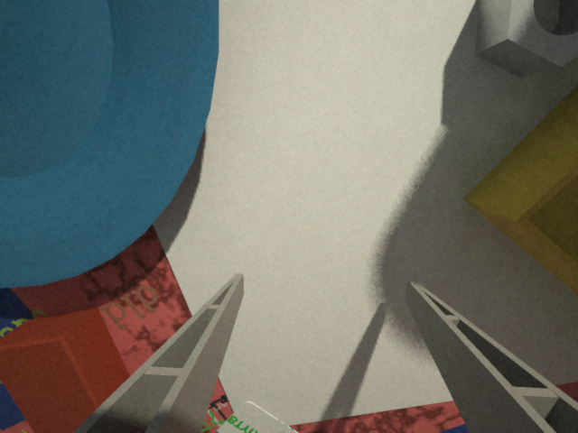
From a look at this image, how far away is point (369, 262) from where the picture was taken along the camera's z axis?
123 mm

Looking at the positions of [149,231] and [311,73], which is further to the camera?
[149,231]

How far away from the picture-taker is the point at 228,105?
0.11m

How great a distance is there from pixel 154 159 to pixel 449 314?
0.11 m

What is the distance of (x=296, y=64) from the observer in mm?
103

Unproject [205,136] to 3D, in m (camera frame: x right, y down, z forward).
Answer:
(-0.033, -0.032, 0.112)

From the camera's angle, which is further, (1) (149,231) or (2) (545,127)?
(1) (149,231)

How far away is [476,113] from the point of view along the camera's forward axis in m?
0.10

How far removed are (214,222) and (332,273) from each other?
57 millimetres

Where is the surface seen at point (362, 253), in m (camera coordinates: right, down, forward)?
(0.032, 0.016, 0.122)

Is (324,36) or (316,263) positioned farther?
(316,263)

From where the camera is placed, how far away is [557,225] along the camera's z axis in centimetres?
11.0

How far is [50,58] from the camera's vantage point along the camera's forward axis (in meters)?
0.10

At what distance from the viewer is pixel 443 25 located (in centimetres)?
9.7

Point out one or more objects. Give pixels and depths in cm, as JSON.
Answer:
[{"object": "block", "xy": [60, 369], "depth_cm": 12.3}, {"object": "nut", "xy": [524, 38], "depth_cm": 8.2}]

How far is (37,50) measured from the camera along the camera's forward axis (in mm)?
103

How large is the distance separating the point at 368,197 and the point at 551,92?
73 millimetres

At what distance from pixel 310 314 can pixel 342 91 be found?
0.10 metres
